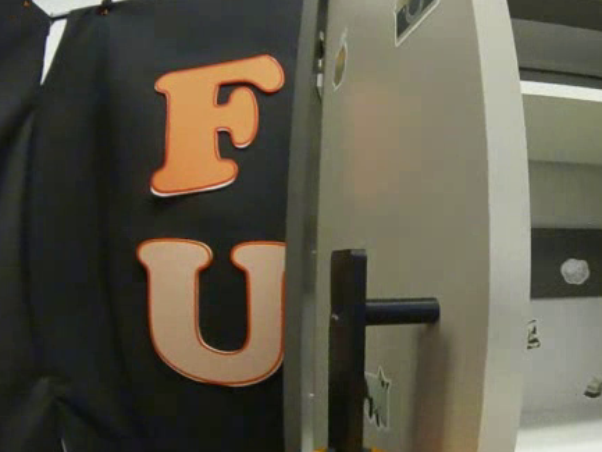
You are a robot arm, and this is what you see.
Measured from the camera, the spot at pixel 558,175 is 23.9 inches away.
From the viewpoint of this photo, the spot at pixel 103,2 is 35.9 inches away.
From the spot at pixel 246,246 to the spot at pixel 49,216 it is 16.5 inches.
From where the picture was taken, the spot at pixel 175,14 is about 34.9 inches away.
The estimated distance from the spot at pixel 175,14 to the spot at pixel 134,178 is 17.3 inches.
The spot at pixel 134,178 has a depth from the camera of 33.2 inches.
